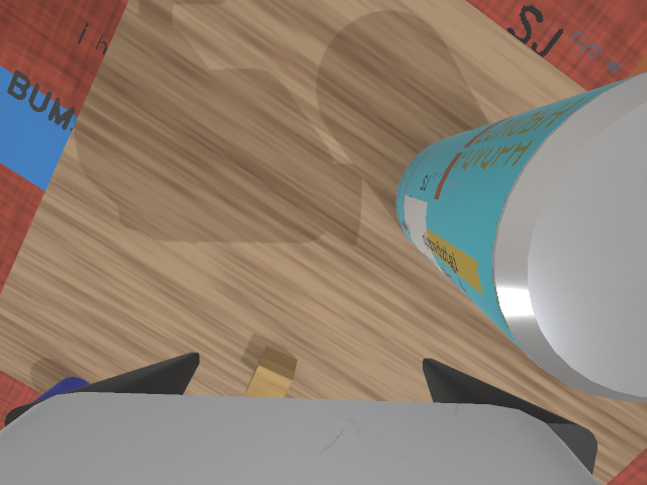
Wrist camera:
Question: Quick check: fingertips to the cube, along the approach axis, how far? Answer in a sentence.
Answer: Measured along the approach axis, the fingertips are short of the cube by 5.1 centimeters.

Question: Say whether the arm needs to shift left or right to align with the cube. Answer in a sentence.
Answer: For alignment with the cube, the direction of travel is left.

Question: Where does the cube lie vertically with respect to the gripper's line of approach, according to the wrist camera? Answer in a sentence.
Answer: The gripper-frame vertical offset from the gripper line to the cube comes out to 4.0 centimeters down.

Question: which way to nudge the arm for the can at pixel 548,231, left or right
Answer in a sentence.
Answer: Aligning the TCP with the can at pixel 548,231 requires a shift to the right.

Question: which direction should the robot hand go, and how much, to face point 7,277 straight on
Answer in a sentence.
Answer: Getting the TCP in line with point 7,277 takes 19.5 centimeters left and 0.7 centimeters up.

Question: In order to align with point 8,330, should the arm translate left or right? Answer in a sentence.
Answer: Point 8,330 is positioned to the gripper's left.

